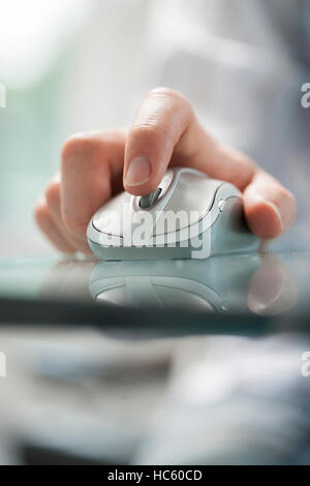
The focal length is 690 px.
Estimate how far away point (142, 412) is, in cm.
26.2
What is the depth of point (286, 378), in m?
0.292
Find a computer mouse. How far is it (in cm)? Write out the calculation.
Pixel: (174, 221)
Opposite edges: (87, 232), (242, 213)
Apparent span = √((242 − 87)² + (232 − 213)²) = 156 px
Physical span ≈ 7.2 cm
Depth = focal length × physical span ÷ apparent span = 690 × 7.2 ÷ 156 = 31.8 cm
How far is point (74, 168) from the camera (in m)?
0.367
